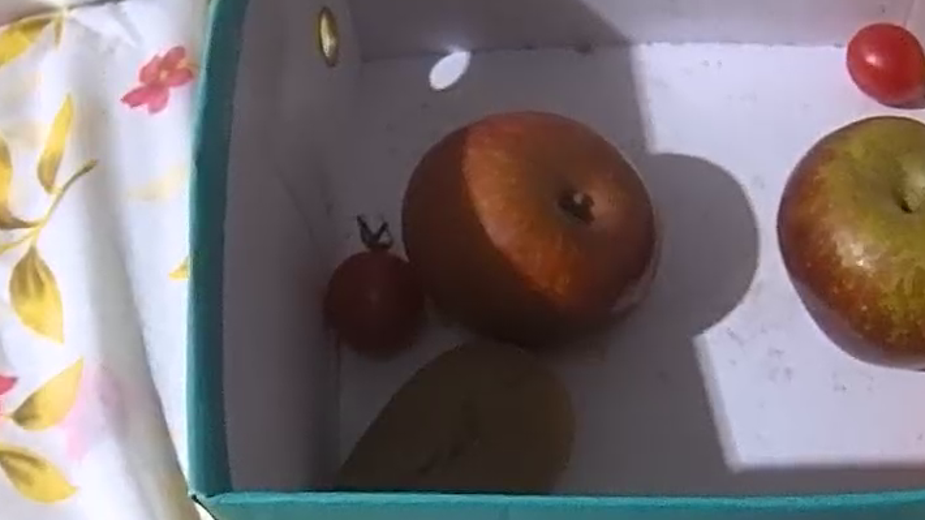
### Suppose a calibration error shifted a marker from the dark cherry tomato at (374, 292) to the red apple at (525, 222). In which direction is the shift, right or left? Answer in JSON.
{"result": "right"}

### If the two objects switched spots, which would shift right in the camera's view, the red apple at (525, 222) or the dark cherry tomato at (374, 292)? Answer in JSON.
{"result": "the dark cherry tomato"}

